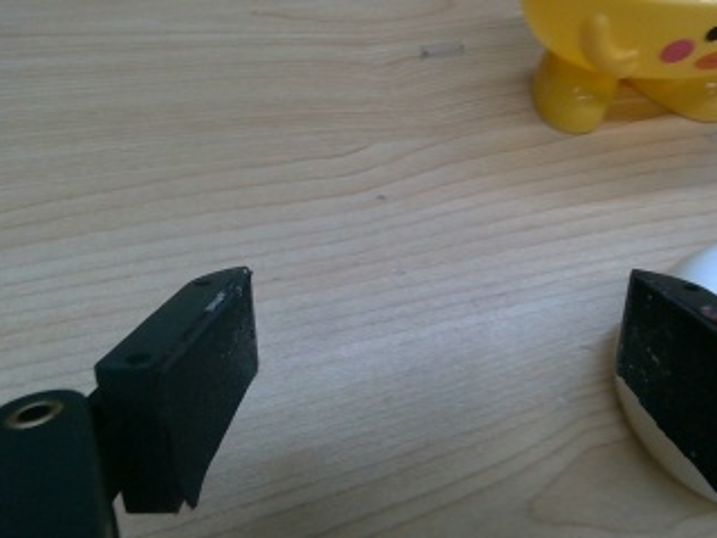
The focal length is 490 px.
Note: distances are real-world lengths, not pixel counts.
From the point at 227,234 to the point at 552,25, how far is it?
0.130m

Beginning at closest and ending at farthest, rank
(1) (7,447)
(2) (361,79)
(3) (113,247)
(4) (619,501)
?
(1) (7,447) → (4) (619,501) → (3) (113,247) → (2) (361,79)

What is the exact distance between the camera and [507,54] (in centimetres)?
21.7

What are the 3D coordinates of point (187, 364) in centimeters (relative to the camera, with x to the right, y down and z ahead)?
(-2.4, 1.3, 7.0)

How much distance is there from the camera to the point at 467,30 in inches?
8.89

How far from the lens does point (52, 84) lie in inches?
7.63

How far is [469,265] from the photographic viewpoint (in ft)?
0.505

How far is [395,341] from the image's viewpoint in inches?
5.48

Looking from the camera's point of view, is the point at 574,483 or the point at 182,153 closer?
the point at 574,483

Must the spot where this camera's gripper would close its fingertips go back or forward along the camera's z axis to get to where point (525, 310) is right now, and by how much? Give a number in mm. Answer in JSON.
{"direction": "forward", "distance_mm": 33}

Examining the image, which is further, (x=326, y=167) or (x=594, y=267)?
(x=326, y=167)

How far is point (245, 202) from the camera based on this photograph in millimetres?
165

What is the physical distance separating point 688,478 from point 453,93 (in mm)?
159

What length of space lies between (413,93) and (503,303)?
101 mm

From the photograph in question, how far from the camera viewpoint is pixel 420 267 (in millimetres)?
153

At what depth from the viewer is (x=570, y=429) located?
0.414ft

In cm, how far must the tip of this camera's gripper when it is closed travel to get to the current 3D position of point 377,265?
4.3

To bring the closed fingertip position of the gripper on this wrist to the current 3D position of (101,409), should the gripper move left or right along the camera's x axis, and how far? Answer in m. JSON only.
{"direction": "left", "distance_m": 0.051}

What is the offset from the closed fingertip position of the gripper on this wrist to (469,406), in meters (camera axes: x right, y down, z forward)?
(0.013, 0.030, 0.017)

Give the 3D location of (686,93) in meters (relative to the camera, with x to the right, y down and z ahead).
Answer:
(0.135, -0.073, 0.191)

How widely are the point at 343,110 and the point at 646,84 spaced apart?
131 millimetres

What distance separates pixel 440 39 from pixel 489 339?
0.150 m

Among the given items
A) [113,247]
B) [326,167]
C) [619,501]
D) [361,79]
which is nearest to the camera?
[619,501]

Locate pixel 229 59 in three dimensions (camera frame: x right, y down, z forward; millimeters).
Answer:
(-54, -88, 207)

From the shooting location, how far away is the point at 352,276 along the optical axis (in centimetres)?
15.1

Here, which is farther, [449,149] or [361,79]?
[361,79]

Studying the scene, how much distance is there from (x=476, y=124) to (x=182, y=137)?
11.1 centimetres
